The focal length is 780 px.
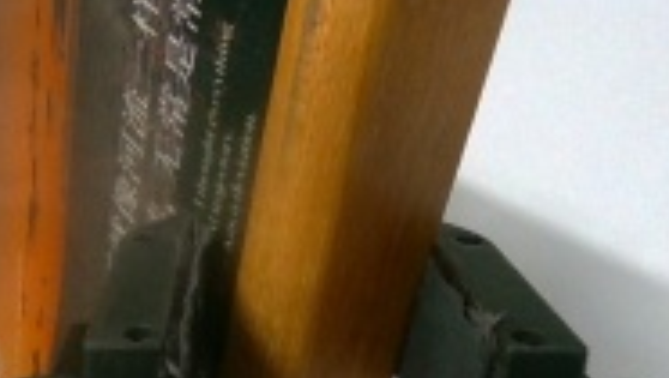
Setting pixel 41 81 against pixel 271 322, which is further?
pixel 41 81

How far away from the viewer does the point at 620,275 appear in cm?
23.5

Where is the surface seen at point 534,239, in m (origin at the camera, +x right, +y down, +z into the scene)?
(0.060, 0.016, 0.252)

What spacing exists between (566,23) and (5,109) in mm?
245

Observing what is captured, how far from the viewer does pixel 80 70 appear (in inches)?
4.24

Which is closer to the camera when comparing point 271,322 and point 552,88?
point 271,322

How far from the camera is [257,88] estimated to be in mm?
81

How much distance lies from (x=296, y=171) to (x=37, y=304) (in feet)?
0.302

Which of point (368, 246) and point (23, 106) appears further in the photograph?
point (23, 106)

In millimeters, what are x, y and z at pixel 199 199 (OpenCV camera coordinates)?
(-16, 1, 90)

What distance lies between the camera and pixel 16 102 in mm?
131

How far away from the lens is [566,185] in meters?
0.264

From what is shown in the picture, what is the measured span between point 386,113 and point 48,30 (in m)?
0.066

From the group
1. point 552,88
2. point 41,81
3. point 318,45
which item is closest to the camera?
point 318,45

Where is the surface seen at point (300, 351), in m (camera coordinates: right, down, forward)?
(-0.004, 0.017, 0.079)

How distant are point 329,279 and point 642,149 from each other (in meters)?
0.215

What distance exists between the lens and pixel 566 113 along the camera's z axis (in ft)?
0.947

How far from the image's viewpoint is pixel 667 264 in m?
0.234

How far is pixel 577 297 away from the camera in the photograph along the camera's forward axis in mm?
233

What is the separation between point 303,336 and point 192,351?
1.4cm

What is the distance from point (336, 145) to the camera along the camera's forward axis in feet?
0.234

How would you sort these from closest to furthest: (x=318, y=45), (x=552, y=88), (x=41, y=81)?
(x=318, y=45) → (x=41, y=81) → (x=552, y=88)

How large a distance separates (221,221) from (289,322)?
0.016 metres
